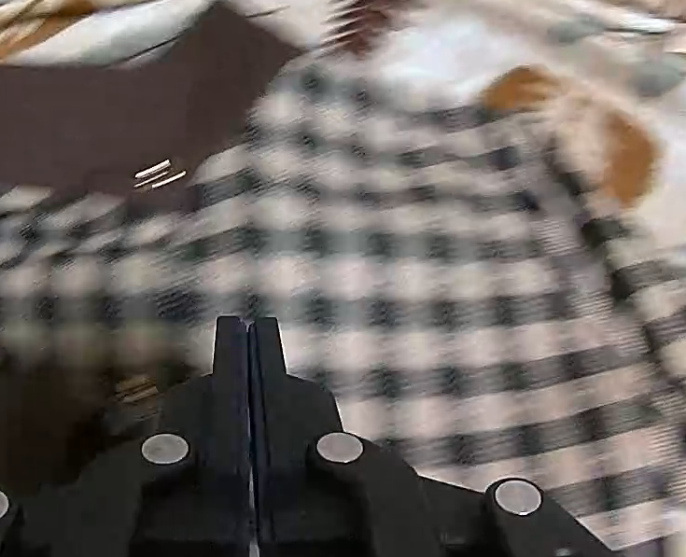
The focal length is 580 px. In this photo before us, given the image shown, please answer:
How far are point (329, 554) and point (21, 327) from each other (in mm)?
192

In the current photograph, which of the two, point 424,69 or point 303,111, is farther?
point 424,69

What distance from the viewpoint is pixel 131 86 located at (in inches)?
10.53

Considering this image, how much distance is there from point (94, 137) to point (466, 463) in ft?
0.73

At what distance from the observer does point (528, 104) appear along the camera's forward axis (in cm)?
32.2

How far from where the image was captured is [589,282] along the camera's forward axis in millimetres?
256

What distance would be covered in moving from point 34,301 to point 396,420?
0.16 m

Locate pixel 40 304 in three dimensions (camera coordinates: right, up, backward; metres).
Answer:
(-0.127, -0.015, -0.221)

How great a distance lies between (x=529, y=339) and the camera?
0.24m

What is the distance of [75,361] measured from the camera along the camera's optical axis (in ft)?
0.69

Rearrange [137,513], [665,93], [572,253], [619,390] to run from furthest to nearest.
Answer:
[665,93] → [572,253] → [619,390] → [137,513]

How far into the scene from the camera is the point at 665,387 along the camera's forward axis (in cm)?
22.8

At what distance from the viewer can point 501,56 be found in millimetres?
343

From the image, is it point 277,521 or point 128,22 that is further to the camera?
point 128,22

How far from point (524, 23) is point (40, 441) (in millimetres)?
372

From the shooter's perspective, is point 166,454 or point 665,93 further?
point 665,93

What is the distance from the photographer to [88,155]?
0.824ft

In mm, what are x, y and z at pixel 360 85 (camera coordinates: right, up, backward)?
(11, 97, -280)

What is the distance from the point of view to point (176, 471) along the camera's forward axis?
0.07 meters

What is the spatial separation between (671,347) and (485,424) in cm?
9.7

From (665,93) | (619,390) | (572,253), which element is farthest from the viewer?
(665,93)

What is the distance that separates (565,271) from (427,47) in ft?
0.59

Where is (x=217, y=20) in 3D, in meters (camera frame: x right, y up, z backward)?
(-0.066, 0.141, -0.285)
